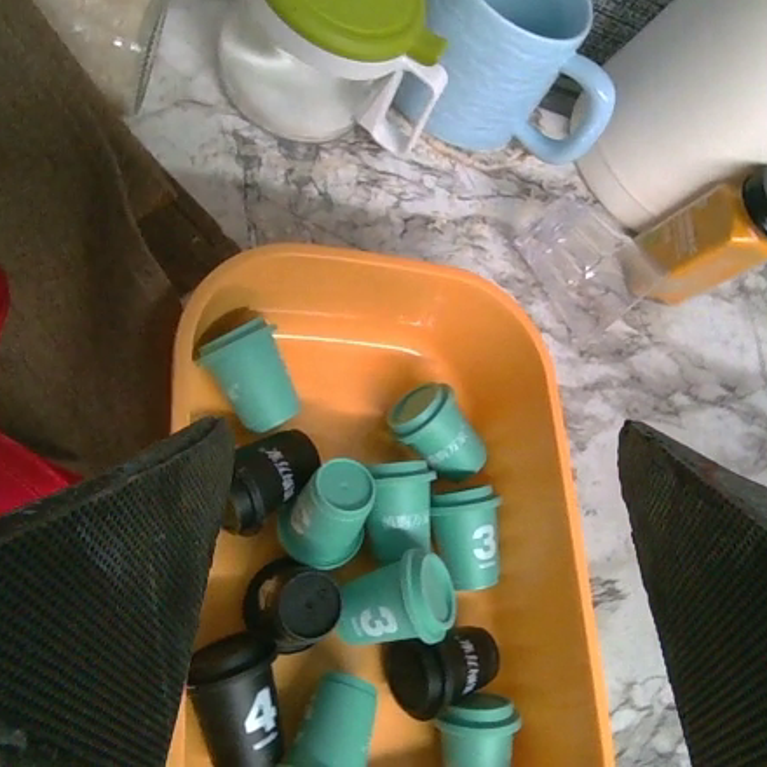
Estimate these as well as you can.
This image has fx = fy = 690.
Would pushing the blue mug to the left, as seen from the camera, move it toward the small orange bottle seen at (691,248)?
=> no
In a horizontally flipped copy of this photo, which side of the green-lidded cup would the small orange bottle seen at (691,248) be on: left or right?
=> left
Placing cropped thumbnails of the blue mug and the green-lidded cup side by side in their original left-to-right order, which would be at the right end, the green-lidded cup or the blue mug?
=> the blue mug
